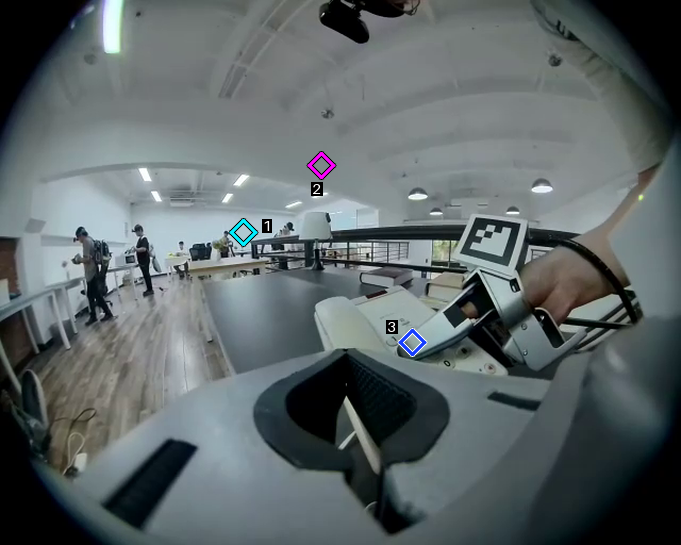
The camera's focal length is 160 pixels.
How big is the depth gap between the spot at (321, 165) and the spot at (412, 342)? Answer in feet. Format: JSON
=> {"answer_ft": 10.1}
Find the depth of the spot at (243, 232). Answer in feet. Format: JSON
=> {"answer_ft": 18.7}
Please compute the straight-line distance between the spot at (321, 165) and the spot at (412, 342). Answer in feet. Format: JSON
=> {"answer_ft": 13.0}
